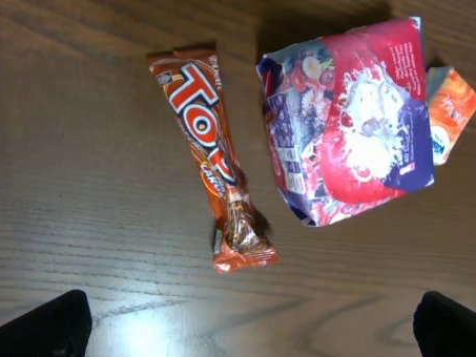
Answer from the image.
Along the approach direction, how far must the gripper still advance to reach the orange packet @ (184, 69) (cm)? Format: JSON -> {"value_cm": 17.6}
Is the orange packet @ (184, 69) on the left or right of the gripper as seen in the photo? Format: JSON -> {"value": "left"}
